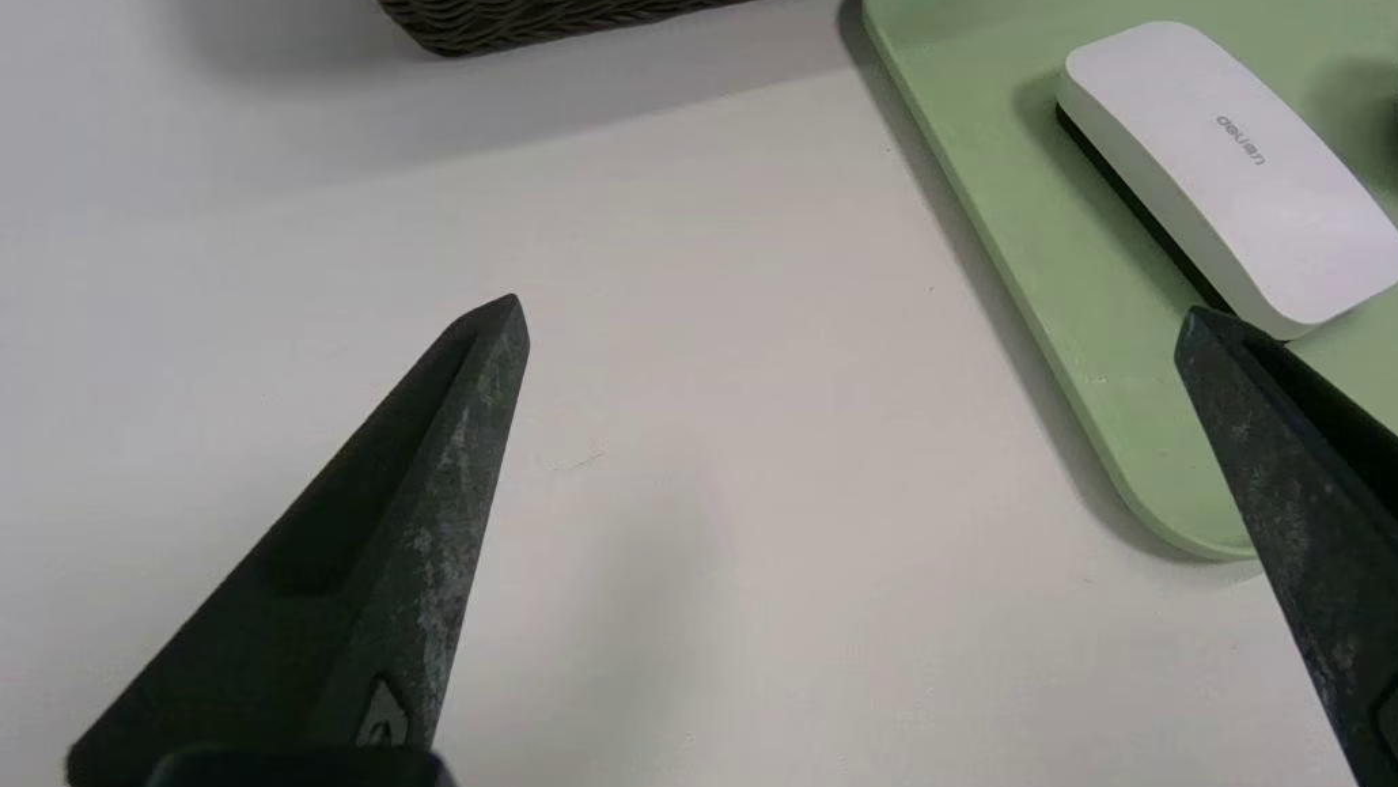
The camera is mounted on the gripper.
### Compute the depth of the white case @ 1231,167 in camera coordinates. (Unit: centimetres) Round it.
29 cm

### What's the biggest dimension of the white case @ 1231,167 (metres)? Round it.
0.13 m

